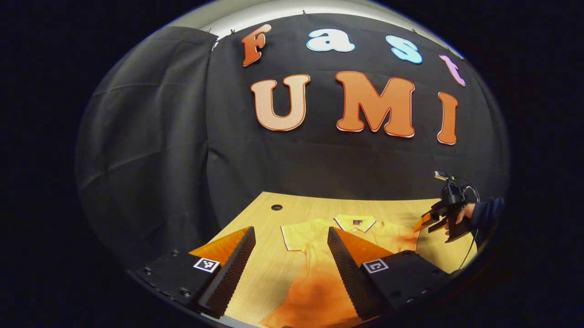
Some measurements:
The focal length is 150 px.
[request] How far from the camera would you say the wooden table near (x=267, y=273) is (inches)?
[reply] 12.0
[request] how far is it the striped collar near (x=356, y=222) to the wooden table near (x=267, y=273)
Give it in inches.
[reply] 16.5
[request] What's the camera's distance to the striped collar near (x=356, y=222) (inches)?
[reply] 21.1
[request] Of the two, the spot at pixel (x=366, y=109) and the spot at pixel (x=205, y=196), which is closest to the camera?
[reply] spot at pixel (x=366, y=109)
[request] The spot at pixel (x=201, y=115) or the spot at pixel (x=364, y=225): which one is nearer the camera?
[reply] spot at pixel (x=364, y=225)
